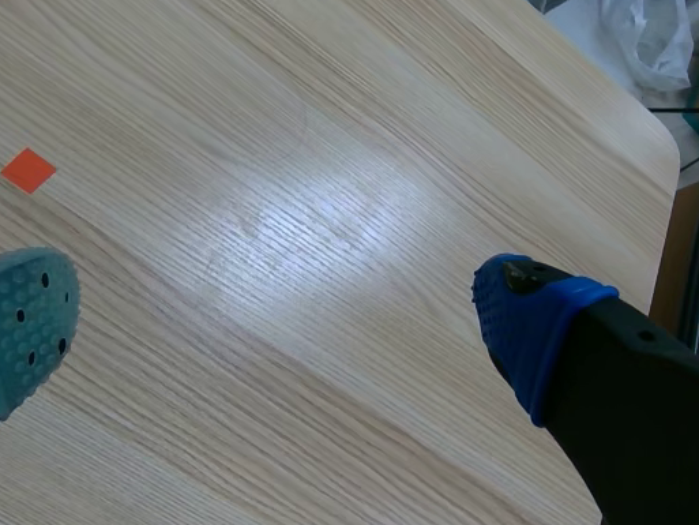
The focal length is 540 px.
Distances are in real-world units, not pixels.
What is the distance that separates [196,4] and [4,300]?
31.6 cm

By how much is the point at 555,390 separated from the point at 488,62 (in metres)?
0.417

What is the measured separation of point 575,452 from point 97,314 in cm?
25.0

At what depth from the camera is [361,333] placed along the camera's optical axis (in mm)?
340

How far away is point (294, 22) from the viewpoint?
377mm

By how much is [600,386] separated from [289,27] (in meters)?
0.354

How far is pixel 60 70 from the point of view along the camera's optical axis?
0.296 metres

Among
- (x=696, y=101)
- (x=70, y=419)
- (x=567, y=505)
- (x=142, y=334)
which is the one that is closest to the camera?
(x=70, y=419)

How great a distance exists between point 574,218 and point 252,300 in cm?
28.9

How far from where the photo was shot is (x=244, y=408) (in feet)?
0.971

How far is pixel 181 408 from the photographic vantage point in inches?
11.07

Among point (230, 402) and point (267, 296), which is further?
point (267, 296)

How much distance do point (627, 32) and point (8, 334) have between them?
2.117m

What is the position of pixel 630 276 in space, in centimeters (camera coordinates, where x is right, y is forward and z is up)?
(24.1, 46.6, -1.2)

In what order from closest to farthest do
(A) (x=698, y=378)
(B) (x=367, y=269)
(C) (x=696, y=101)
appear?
(A) (x=698, y=378) < (B) (x=367, y=269) < (C) (x=696, y=101)

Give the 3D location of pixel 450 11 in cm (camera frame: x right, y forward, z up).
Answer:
(8.5, 45.1, 21.2)

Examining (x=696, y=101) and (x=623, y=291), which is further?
(x=696, y=101)

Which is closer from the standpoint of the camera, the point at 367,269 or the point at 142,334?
the point at 142,334

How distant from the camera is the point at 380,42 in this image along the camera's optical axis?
1.340 ft

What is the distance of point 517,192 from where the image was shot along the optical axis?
1.417ft

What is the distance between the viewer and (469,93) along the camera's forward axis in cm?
43.7

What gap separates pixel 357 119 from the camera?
14.97 inches

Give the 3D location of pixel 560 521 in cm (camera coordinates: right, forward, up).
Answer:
(14.4, 37.0, -17.8)
